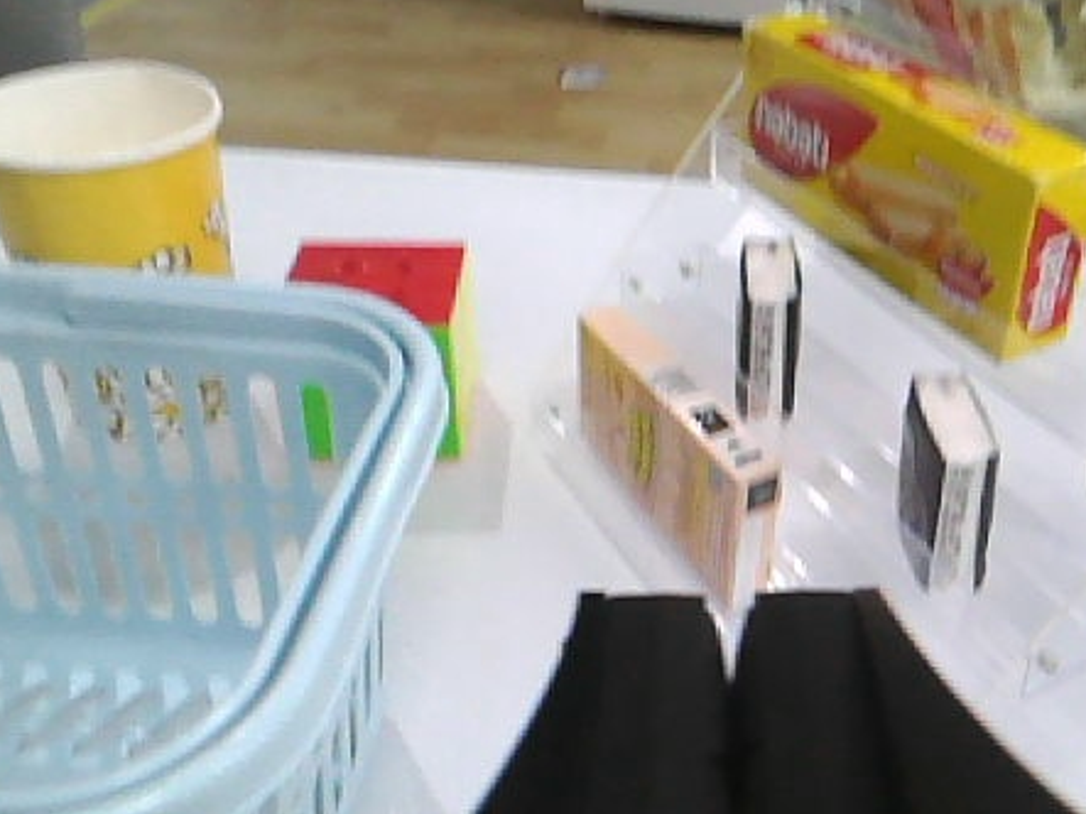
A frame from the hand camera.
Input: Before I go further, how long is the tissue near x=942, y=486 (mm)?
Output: The span of the tissue near x=942, y=486 along its longest direction is 86 millimetres.
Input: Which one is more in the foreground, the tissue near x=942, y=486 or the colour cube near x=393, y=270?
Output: For the tissue near x=942, y=486 versus the colour cube near x=393, y=270, closer to the camera is the tissue.
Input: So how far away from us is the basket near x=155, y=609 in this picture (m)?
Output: The distance from the camera to the basket near x=155, y=609 is 0.510 metres.
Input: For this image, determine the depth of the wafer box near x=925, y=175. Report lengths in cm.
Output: The wafer box near x=925, y=175 is at a depth of 49.7 centimetres.
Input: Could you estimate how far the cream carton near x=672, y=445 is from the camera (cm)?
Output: Relative to the camera, the cream carton near x=672, y=445 sits at a depth of 56.6 centimetres.
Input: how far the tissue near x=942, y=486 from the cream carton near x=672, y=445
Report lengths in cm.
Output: The 3D distance between the tissue near x=942, y=486 and the cream carton near x=672, y=445 comes to 15.8 centimetres.
